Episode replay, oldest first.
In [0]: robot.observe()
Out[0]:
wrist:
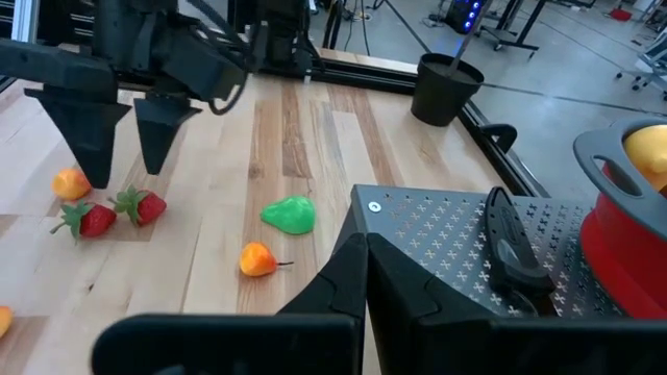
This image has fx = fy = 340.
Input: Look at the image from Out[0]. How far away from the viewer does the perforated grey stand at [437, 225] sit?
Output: 23.5 cm
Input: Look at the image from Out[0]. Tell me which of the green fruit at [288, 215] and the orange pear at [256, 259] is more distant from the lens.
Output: the green fruit
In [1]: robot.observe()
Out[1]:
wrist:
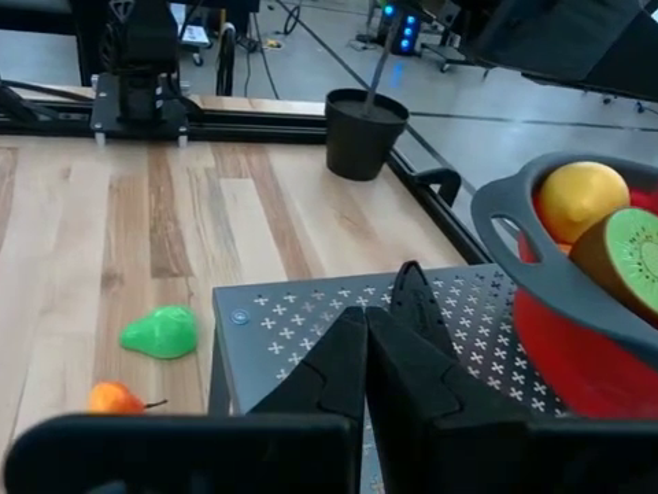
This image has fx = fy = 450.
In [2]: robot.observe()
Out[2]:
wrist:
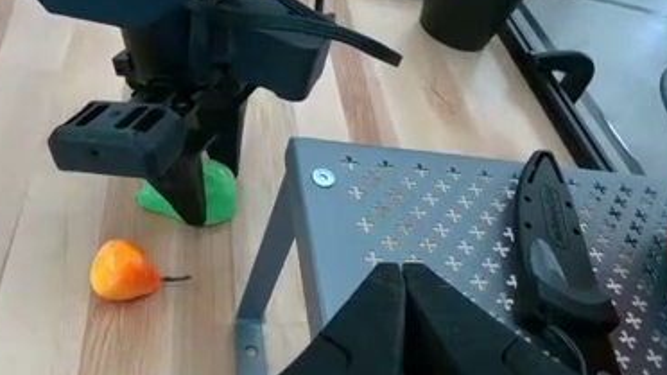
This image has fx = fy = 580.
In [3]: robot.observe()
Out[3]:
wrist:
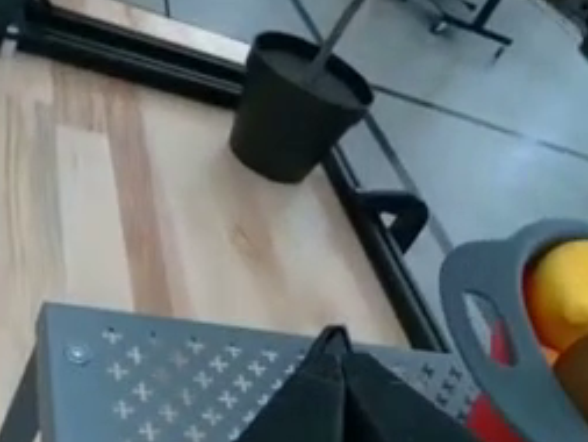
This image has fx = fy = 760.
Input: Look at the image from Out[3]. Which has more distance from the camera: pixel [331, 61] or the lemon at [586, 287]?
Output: pixel [331, 61]
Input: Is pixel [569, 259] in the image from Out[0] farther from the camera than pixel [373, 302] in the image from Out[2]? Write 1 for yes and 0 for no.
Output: 1
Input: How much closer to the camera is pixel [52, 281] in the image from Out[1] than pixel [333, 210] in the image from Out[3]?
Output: 31.6 cm
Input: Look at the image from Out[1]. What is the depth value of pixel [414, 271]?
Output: 26.5 cm
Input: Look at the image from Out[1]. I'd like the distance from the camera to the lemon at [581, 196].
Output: 22.2 cm
